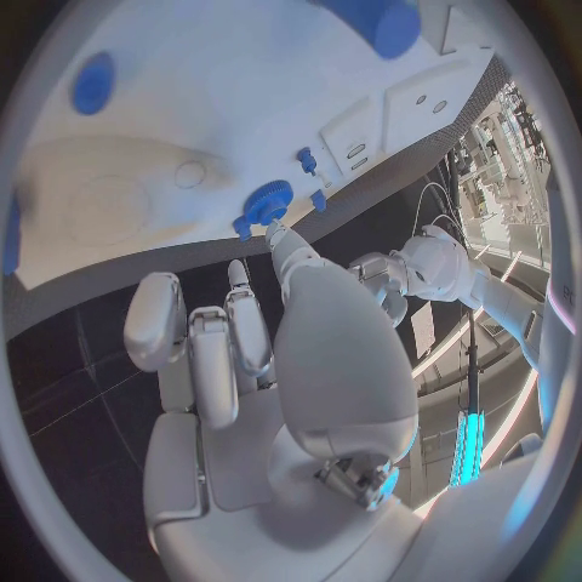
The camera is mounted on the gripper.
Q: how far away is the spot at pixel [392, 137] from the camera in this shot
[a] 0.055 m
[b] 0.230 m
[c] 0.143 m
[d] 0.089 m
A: c
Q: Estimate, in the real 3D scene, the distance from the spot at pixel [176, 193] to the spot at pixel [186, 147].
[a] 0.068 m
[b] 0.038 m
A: b
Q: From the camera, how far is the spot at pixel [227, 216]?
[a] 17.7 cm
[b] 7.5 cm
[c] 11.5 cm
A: a
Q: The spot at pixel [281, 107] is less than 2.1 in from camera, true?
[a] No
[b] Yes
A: a
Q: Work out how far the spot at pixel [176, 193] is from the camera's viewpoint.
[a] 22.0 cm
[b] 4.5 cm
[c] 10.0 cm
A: c
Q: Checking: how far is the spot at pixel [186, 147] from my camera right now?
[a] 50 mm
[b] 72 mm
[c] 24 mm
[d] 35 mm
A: b
